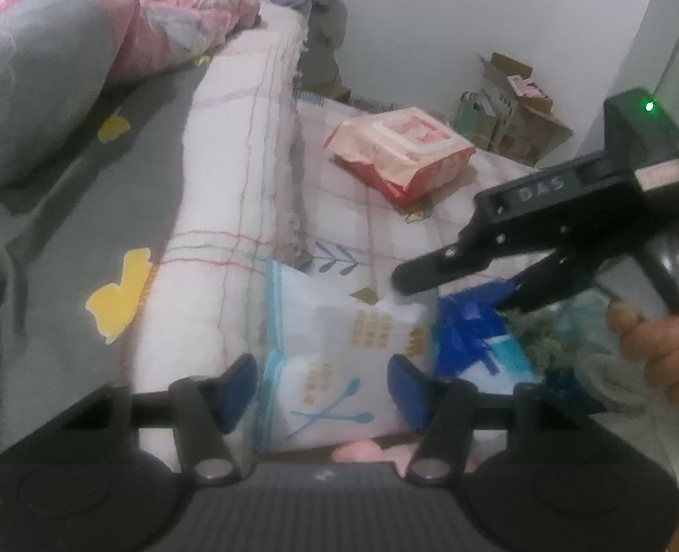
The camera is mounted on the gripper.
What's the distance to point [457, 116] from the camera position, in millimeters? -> ~1640 millimeters
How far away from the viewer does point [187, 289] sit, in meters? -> ~0.182 meters
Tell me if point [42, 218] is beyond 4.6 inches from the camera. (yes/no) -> yes
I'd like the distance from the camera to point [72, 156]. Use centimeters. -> ~26.4 centimeters
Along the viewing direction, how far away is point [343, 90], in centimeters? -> ~133.6 centimeters
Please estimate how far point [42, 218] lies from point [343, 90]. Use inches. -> ~53.5 inches
